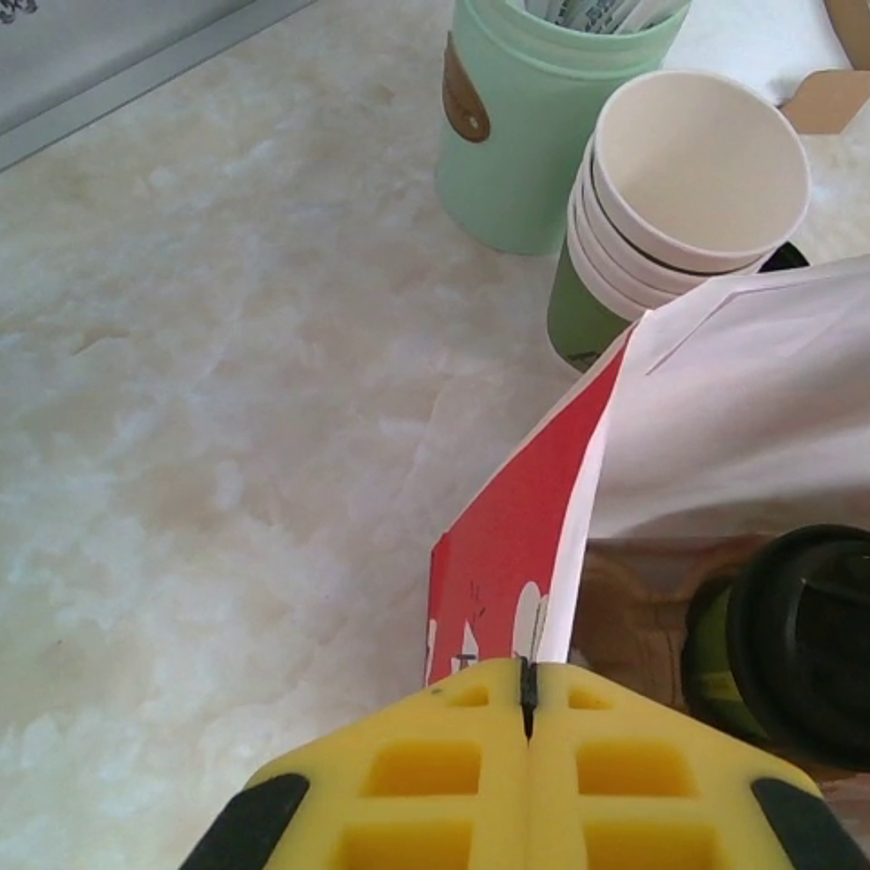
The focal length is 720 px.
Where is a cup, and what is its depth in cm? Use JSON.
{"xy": [700, 164], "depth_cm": 31.3}
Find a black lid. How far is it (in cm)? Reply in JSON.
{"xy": [845, 642], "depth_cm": 25.2}
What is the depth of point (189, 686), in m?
0.32
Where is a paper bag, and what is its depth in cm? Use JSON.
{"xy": [744, 430], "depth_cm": 21.3}
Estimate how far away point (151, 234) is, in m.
0.39
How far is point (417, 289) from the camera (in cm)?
40.9
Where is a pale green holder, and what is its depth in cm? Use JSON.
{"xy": [533, 80], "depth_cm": 30.8}
